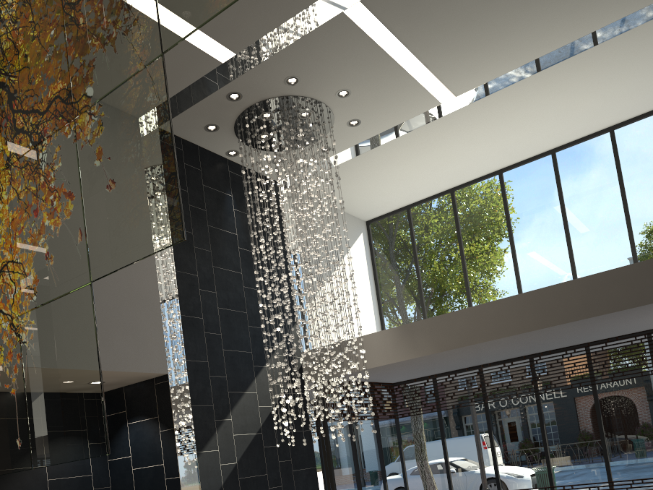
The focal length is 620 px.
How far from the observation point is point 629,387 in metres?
9.00

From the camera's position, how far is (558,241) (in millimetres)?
10143

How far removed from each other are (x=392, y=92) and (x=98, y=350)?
6.95 m

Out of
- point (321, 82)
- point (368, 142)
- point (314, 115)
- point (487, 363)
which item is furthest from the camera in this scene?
point (487, 363)

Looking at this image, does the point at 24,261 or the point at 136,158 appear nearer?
the point at 136,158

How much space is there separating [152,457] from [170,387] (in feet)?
2.90

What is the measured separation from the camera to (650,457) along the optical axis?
28.2 ft

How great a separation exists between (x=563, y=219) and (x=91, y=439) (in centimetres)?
940

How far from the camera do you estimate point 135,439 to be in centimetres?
726

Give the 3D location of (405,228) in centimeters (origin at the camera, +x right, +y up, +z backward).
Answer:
(144, 28, -1181)

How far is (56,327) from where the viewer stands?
7.06 ft

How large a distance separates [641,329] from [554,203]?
2490 millimetres

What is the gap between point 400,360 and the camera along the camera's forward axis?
869 centimetres

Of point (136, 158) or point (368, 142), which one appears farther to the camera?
point (368, 142)

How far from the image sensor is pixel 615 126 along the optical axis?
1004cm

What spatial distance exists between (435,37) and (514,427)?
19.3 feet

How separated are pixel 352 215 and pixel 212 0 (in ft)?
33.0

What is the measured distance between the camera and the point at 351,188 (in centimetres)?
1085

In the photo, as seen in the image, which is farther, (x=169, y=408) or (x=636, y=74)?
(x=636, y=74)

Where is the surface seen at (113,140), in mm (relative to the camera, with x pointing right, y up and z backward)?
(-673, 315, -2117)

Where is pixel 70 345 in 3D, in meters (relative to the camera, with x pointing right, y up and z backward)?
(-0.86, -0.33, -2.09)

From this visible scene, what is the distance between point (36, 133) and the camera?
239 cm

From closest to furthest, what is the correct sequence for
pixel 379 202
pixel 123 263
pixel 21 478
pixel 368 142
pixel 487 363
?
1. pixel 123 263
2. pixel 21 478
3. pixel 368 142
4. pixel 487 363
5. pixel 379 202
